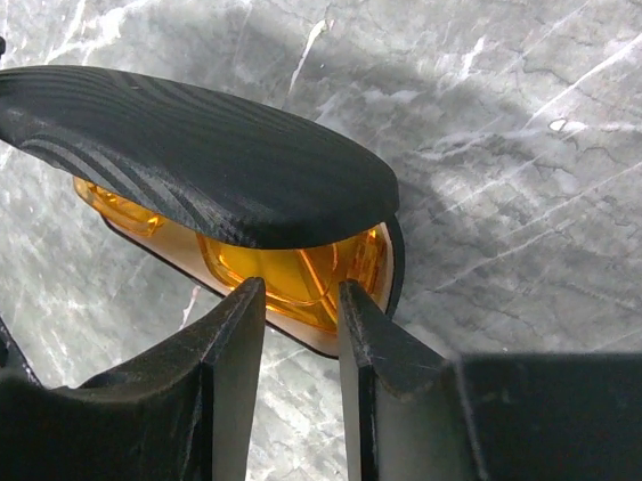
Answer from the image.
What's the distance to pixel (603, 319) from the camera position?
13.1 cm
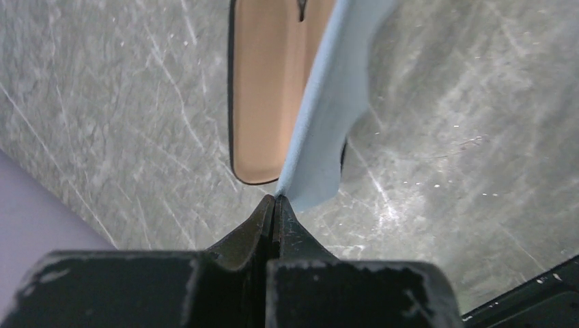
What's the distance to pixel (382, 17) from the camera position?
22.0 cm
